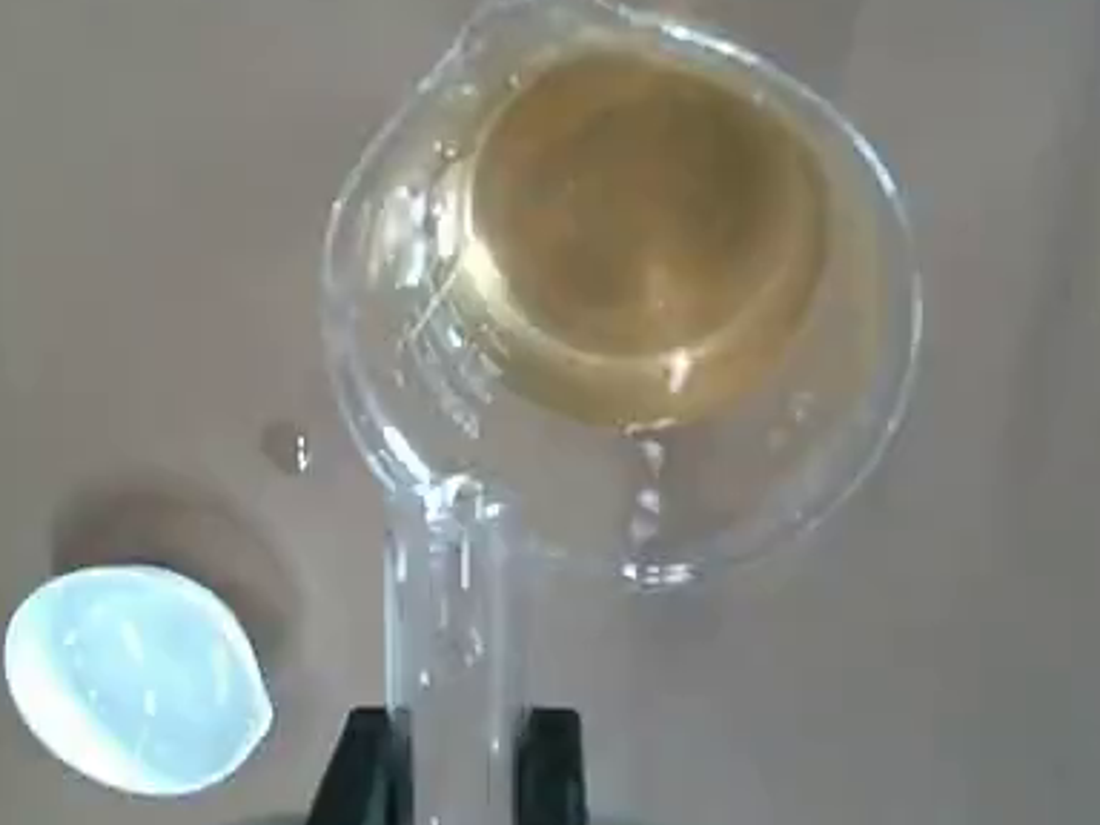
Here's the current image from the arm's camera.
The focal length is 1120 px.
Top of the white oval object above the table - 2.4 cm.
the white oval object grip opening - 6.5 cm.
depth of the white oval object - 27.8 cm.
